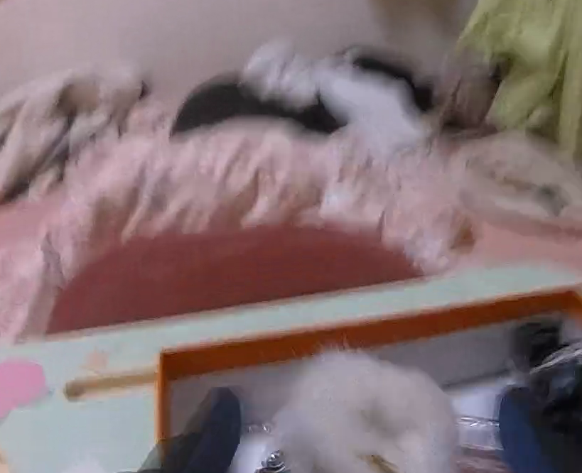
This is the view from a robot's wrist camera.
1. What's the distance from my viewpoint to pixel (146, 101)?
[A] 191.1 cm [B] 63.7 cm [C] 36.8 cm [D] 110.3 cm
D
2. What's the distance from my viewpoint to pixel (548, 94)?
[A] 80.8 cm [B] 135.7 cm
A
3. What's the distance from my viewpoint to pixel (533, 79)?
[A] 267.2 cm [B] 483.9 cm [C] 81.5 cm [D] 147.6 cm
C
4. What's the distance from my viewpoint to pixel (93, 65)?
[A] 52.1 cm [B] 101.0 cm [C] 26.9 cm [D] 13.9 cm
B
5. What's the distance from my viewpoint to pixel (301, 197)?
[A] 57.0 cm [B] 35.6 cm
A
